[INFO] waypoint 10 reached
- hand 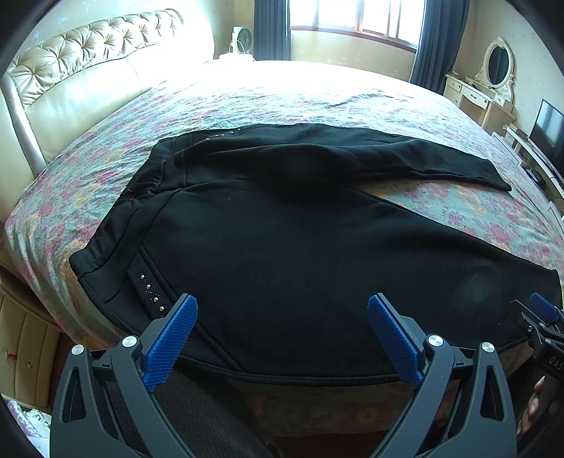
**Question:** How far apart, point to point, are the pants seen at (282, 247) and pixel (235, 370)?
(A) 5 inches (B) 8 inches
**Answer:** A

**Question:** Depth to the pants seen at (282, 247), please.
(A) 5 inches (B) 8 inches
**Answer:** B

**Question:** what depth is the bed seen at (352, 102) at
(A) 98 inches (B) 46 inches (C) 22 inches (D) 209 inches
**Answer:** C

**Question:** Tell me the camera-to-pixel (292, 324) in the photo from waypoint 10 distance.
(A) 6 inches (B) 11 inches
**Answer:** A

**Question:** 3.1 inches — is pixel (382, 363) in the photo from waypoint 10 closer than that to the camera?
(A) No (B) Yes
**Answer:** A

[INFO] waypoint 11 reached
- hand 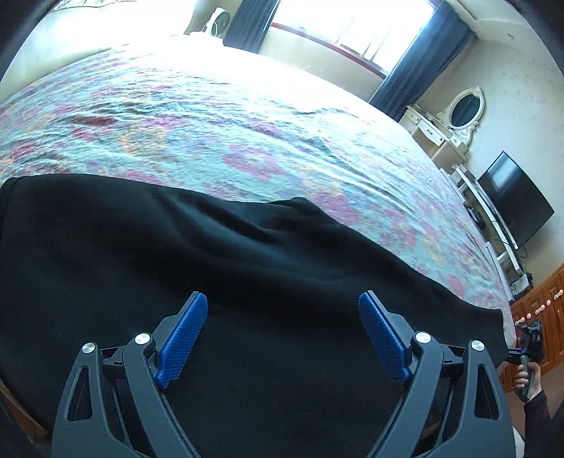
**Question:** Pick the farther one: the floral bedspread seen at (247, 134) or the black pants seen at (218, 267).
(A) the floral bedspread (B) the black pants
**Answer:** A

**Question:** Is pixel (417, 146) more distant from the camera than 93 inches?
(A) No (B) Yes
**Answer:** A

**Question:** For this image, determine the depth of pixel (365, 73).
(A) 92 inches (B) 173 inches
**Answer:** A

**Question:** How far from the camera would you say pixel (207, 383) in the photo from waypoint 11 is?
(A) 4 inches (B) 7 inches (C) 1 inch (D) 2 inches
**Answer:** A

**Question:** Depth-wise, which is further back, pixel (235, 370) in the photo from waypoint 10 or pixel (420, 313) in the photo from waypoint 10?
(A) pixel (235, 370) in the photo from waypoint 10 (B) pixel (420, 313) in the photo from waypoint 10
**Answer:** B

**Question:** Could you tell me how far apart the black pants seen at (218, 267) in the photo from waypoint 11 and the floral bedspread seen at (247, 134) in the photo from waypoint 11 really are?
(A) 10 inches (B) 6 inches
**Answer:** A

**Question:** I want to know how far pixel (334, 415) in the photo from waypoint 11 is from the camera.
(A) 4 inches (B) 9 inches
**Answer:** A

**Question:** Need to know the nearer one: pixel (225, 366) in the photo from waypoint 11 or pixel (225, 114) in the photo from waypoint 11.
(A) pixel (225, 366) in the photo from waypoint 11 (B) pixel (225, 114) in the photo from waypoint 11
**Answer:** A

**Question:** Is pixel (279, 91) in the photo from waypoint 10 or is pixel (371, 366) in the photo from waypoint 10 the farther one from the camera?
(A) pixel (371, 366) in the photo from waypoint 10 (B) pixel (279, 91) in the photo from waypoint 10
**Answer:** B

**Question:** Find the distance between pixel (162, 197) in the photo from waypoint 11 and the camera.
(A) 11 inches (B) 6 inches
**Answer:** B

